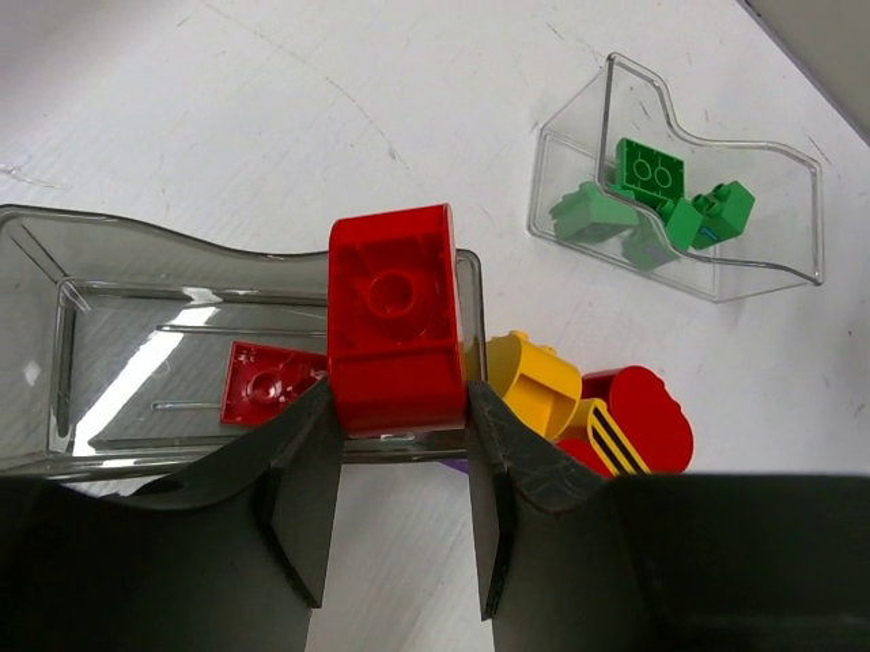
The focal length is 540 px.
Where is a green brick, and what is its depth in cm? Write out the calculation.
Pixel: (587, 218)
Edges: (555, 231), (616, 200)
Span in the image = √((616 - 555)² + (231 - 200)²) = 68 px
True span ≈ 3.7 cm
Depth = focal length × true span / span in the image = 540 × 3.7 / 68 = 29.4 cm
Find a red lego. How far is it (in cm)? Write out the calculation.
Pixel: (397, 374)
Edges: (384, 213), (401, 430)
Span in the image = √((401 - 384)² + (430 - 213)²) = 218 px
True span ≈ 5.7 cm
Depth = focal length × true span / span in the image = 540 × 5.7 / 218 = 14.1 cm
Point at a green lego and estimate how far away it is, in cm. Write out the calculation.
Pixel: (726, 207)
Edges: (711, 190), (729, 238)
Span in the image = √((729 - 711)² + (238 - 190)²) = 51 px
True span ≈ 3.3 cm
Depth = focal length × true span / span in the image = 540 × 3.3 / 51 = 34.9 cm
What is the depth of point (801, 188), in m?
0.325
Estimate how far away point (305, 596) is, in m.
0.103
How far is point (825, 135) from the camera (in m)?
0.442
